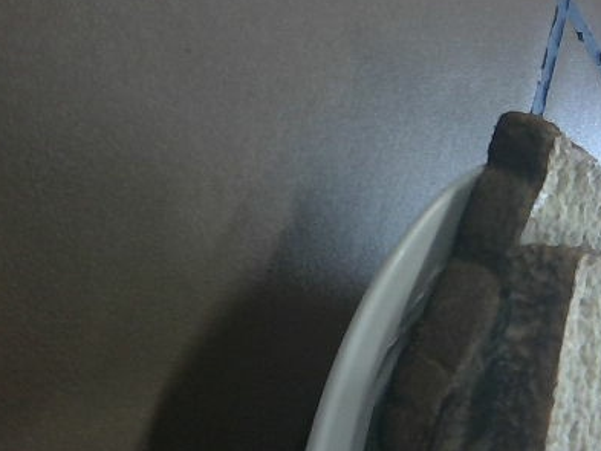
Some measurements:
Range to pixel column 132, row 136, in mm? Its depth is about 140 mm.
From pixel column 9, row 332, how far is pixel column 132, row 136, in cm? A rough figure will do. Around 4 cm, point to point.
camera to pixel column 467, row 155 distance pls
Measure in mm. I'd say 236 mm.
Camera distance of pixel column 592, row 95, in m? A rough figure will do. About 0.31 m.
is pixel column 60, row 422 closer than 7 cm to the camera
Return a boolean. false
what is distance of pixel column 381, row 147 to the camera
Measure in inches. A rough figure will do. Roughly 8 in.
